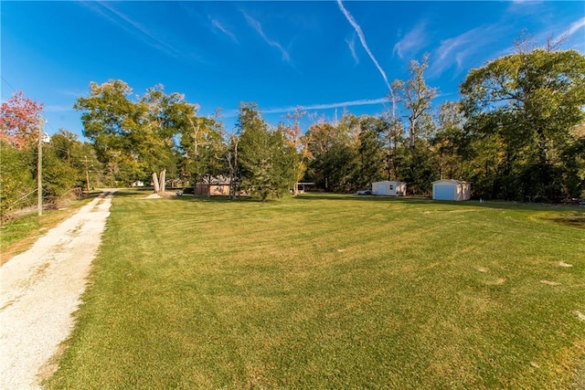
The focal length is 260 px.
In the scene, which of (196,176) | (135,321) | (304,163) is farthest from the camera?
(304,163)

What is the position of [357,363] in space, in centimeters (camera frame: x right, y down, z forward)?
(59, 152, 230)

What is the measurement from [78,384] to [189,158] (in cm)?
3262

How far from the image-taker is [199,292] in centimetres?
379

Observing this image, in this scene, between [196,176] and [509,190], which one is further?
[196,176]

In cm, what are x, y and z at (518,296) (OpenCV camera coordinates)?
(319, 143, 360)

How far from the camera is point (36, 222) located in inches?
392

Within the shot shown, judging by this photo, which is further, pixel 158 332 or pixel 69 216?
pixel 69 216

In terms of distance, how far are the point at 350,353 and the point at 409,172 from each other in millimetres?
31296

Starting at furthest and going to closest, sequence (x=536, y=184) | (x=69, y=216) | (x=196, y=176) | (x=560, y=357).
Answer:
(x=196, y=176) → (x=536, y=184) → (x=69, y=216) → (x=560, y=357)

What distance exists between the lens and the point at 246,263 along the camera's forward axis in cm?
512

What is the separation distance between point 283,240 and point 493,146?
23418mm

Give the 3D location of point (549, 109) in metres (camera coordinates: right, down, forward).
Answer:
(17.01, -5.68, 16.88)

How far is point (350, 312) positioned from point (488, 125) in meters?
24.1

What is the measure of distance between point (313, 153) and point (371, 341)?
42616 millimetres

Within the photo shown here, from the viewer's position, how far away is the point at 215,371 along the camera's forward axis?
2211 millimetres

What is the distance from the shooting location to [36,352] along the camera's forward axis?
250 centimetres

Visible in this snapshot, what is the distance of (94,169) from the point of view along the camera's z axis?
148 ft

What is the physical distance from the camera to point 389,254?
5.64m

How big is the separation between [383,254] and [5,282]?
6.90 meters

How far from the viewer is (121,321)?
3020mm

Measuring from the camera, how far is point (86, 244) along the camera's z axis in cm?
670
